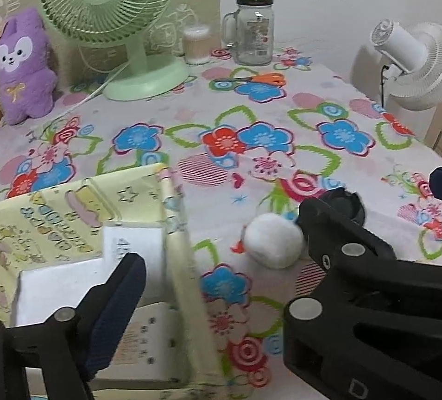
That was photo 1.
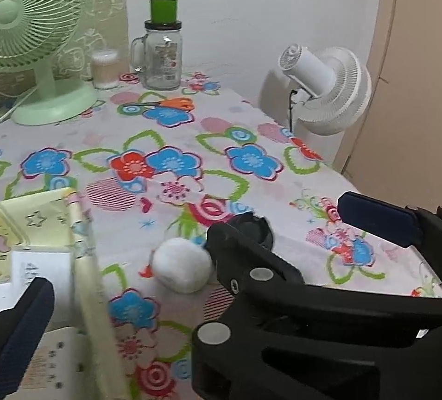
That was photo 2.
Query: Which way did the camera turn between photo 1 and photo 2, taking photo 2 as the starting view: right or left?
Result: Left
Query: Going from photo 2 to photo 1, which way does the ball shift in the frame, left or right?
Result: Right
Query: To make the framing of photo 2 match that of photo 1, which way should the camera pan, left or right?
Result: Left
